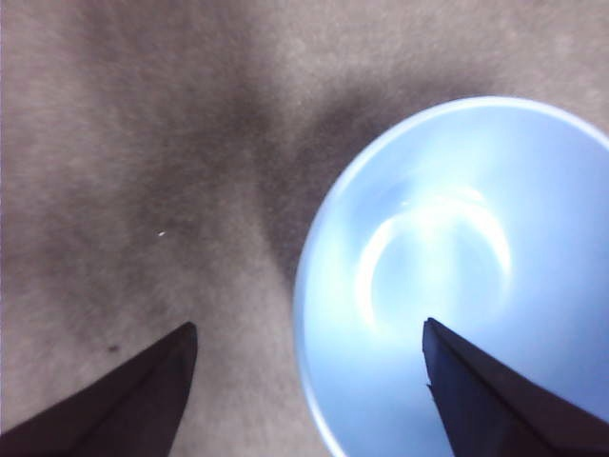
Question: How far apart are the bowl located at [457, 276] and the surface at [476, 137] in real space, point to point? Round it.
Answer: 6 centimetres

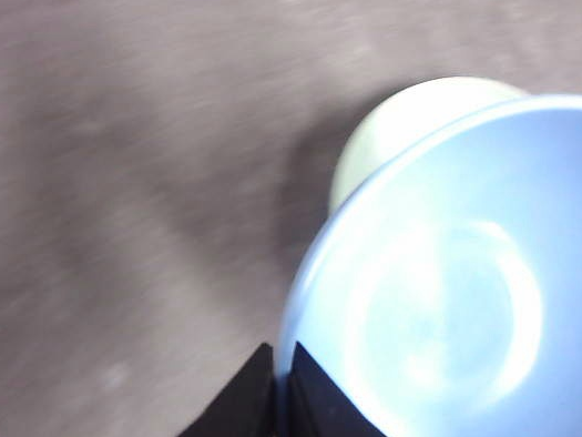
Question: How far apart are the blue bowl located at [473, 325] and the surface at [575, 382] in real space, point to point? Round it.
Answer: 4 centimetres

